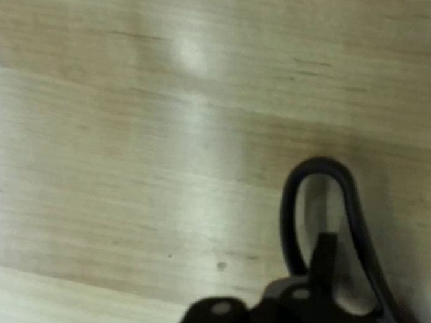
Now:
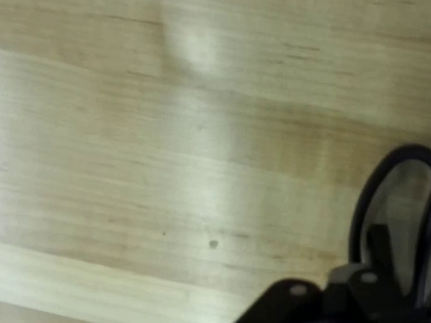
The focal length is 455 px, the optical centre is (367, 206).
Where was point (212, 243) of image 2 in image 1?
[220, 265]
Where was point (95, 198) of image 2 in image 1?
[99, 219]
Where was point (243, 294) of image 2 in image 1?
hidden
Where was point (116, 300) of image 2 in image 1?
out of view
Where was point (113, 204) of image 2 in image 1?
[118, 226]
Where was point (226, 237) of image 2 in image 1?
[235, 259]
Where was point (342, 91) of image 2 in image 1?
[355, 108]
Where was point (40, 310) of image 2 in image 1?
out of view
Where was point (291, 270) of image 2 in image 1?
hidden
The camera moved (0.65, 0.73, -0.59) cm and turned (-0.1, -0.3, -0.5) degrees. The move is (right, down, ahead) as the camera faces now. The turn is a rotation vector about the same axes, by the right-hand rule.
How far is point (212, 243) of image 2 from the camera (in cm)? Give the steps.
In image 1: (220, 265)
Lens distortion: small
Corrected for the turn = (220, 265) rotated by (0.1, 0.3, 0.5) degrees = (222, 263)
Disparity in y = 263 - 243 = 20 px
Pixels from centre = 263 - 206 = 57 px
Depth = (focal length · move down - pixels from centre · move ahead) / disparity = (455 · 0.73 - 57 · (-0.59)) / 20 = (332.15 - (-33.63)) / 20 = 365.78 / 20 = 18.3 cm
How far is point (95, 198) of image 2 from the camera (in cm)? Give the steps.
In image 1: (99, 219)
Lens distortion: small
Corrected for the turn = (99, 219) rotated by (0.1, 0.3, 0.5) degrees = (102, 216)
Disparity in y = 216 - 198 = 18 px
Pixels from centre = 216 - 206 = 10 px
Depth = (focal length · move down - pixels from centre · move ahead) / disparity = (455 · 0.73 - 10 · (-0.59)) / 18 = (332.15 - (-5.9)) / 18 = 338.05 / 18 = 18.8 cm
